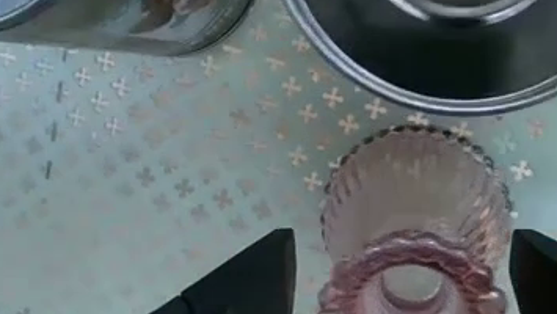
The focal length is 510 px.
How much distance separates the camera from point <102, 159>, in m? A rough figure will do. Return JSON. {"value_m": 0.22}
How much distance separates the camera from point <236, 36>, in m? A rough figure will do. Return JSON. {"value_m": 0.20}
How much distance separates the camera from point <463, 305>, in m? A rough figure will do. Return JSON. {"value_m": 0.11}
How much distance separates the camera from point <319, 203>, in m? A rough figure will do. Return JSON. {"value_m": 0.20}
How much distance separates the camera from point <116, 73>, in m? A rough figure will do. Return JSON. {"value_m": 0.21}
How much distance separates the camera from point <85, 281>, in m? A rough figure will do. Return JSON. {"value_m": 0.23}
